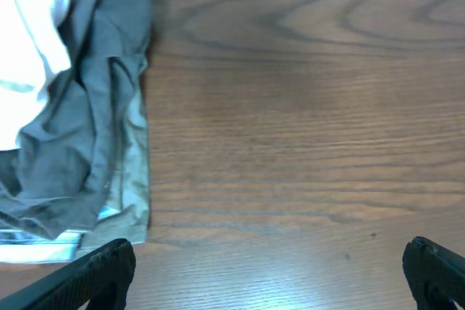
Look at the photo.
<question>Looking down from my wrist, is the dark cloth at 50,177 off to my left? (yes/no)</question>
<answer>Yes</answer>
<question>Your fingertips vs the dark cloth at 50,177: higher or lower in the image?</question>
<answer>Lower</answer>
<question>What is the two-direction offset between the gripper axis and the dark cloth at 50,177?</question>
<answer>Left by 16.3cm, down by 3.8cm</answer>
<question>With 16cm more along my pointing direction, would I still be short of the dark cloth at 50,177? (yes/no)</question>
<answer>No</answer>
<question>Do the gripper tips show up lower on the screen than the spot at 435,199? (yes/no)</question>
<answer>Yes</answer>
